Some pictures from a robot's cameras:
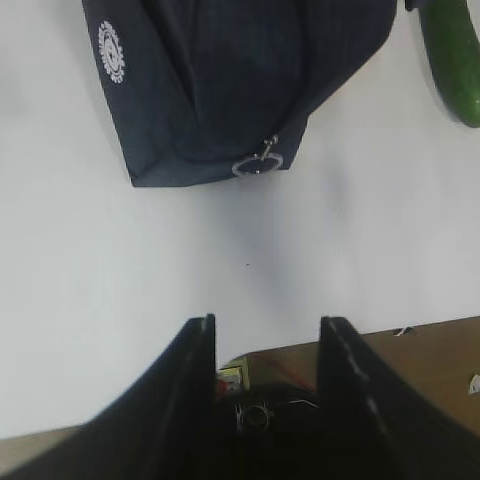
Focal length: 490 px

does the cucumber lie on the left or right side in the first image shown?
right
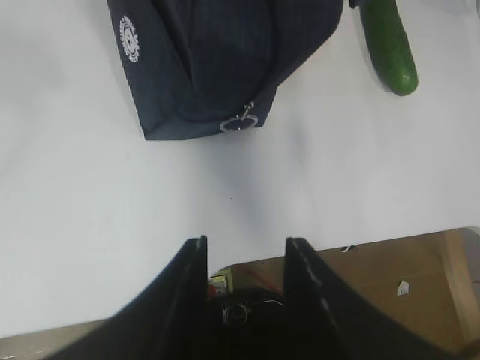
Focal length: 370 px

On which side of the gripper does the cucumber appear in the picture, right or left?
right
